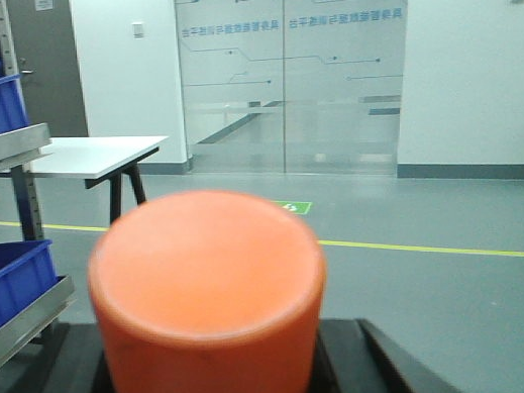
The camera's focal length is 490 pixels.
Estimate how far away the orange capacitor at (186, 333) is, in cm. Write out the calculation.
True size ≈ 3.6 cm
Opposite edges: (101, 333), (317, 333)
Apparent size = 317 − 101 = 216 px
Depth = focal length × true size ÷ apparent size = 490 × 3.6 ÷ 216 = 8.2 cm
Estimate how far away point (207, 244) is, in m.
0.089
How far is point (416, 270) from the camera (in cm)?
262.0
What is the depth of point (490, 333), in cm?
201.7
